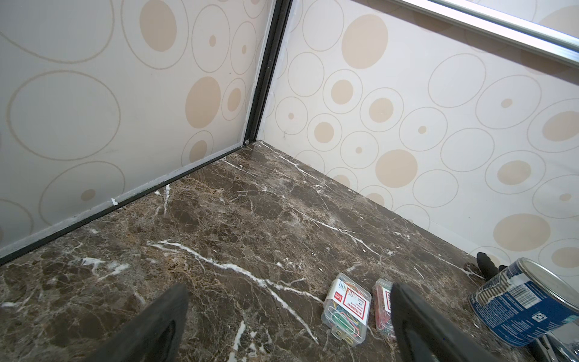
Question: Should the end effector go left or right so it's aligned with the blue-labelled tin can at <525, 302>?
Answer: From what I can see, right.

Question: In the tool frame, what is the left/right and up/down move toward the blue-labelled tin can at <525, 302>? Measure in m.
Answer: Move 0.371 m to the right and 0.212 m down.

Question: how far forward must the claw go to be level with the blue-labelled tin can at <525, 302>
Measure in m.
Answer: About 0.137 m, forward only.

